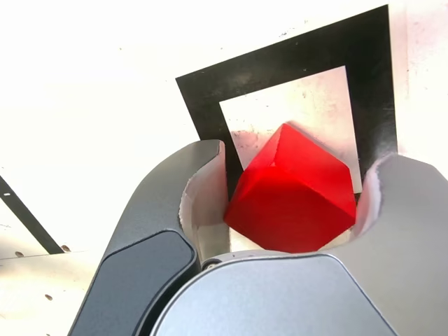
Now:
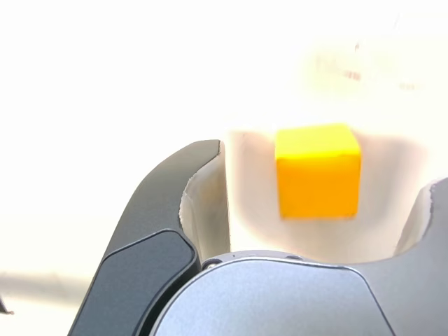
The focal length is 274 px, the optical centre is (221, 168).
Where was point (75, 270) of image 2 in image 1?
[100, 100]
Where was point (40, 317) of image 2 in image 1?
[96, 232]
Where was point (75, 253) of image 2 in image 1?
[84, 55]
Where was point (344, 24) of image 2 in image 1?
out of view
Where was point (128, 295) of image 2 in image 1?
on the gripper
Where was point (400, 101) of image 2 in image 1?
out of view
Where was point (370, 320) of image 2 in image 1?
on the gripper
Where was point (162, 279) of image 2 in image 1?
on the gripper
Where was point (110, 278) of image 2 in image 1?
on the gripper
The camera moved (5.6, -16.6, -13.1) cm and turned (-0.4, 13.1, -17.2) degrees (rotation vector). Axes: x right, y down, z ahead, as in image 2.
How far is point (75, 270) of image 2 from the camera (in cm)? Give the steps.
In image 1: (100, 100)
Lens distortion: small
Without the rotation = (100, 100) rotated by (0.4, -13.1, 17.2) degrees = (47, 42)
Disparity in y = 42 - 270 = -228 px
Pixels from centre = 42 - 168 = -126 px
Depth = (focal length * move down - pixels from centre * move ahead) / disparity = (274 * (-16.6) - (-126) * (-13.1)) / (-228) = (-4548.4 - 1650.6) / (-228) = -6199 / (-228) = 27.2 cm
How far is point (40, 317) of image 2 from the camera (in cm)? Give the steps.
In image 1: (96, 232)
Lens distortion: small
Without the rotation = (96, 232) rotated by (0.4, -13.1, 17.2) degrees = (-5, 184)
Disparity in y = 184 - 317 = -133 px
Pixels from centre = 184 - 168 = 16 px
Depth = (focal length * move down - pixels from centre * move ahead) / disparity = (274 * (-16.6) - 16 * (-13.1)) / (-133) = (-4548.4 - (-209.6)) / (-133) = -4338.8 / (-133) = 32.6 cm
